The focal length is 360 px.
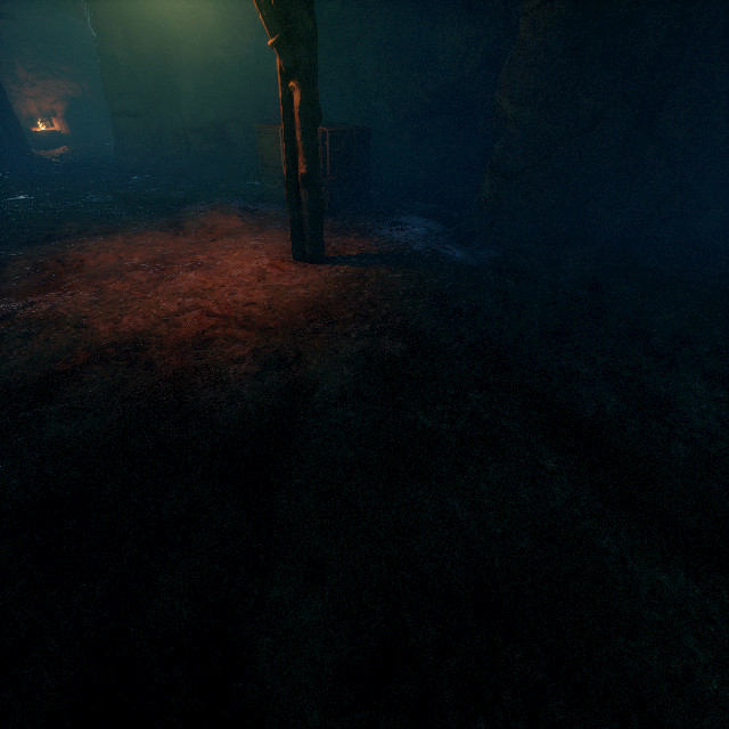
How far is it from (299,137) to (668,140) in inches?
280

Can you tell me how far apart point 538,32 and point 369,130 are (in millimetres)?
4247

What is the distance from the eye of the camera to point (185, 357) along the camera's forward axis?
3.97 m

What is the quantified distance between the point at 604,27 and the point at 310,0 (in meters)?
4.68

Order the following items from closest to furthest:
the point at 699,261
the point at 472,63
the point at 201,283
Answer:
1. the point at 201,283
2. the point at 699,261
3. the point at 472,63

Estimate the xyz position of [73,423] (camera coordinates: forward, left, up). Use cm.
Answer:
(308, 246, -50)

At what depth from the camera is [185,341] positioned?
418cm

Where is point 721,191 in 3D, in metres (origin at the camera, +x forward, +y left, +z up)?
(8.33, -8.16, 3.94)

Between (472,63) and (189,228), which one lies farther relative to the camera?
(472,63)

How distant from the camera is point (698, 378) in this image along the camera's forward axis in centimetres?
379

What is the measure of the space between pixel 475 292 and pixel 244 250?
4013 millimetres

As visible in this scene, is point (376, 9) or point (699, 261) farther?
point (376, 9)

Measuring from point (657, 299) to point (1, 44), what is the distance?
25491 mm

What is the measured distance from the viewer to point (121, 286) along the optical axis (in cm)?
517

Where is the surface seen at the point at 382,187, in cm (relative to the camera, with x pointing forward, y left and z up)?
(1129, -55, 549)

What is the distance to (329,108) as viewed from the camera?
11.5 metres

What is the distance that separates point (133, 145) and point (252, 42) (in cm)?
473

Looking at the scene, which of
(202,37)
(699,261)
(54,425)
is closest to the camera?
(54,425)

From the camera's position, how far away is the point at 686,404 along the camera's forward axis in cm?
351

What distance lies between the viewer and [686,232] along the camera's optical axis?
736cm

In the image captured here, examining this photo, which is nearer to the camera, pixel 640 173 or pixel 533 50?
pixel 533 50

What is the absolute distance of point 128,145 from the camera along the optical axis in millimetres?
11375

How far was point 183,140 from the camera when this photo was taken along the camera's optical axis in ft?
38.0
